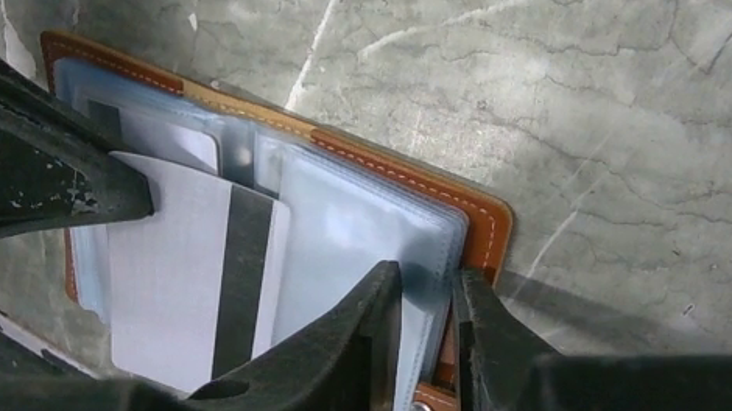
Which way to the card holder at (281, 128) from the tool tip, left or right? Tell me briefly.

Going by the photo, left.

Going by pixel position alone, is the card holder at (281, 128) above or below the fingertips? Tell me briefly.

In the photo, the card holder at (281, 128) is above the fingertips.

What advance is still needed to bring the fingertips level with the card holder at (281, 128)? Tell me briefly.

Looks like 3.8 cm.

